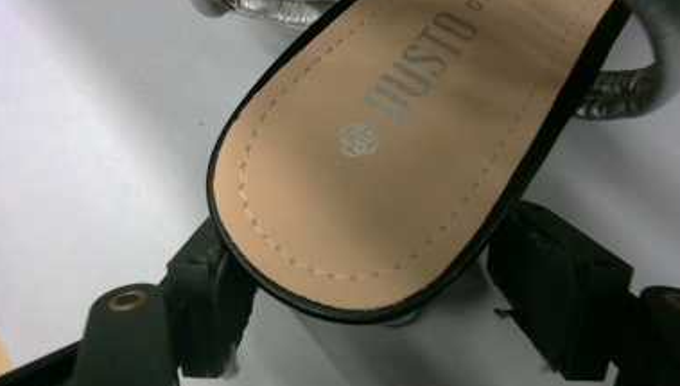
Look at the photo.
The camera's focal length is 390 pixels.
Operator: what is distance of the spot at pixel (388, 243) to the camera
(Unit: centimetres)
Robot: 6.7
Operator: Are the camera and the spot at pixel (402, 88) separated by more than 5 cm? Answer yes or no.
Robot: Yes
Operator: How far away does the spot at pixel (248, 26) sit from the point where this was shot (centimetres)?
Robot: 14.3
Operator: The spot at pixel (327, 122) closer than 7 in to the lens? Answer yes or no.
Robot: Yes
